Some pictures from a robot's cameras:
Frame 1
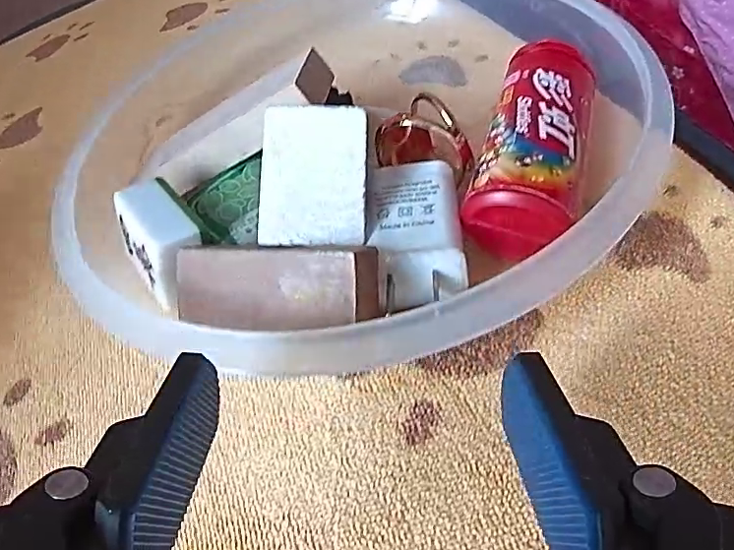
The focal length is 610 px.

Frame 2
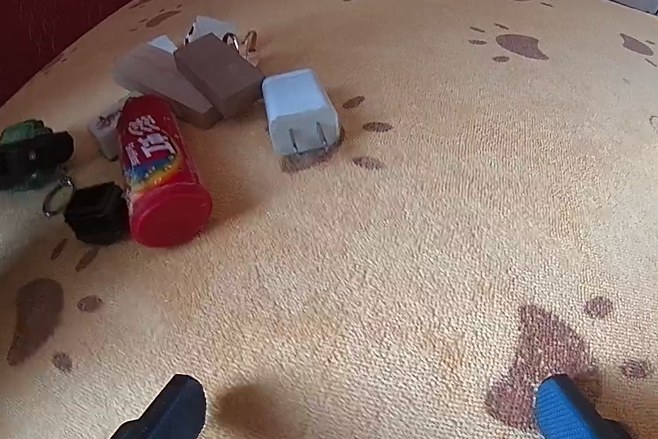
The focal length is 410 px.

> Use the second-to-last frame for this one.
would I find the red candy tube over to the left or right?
right
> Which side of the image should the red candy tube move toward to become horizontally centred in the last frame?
right
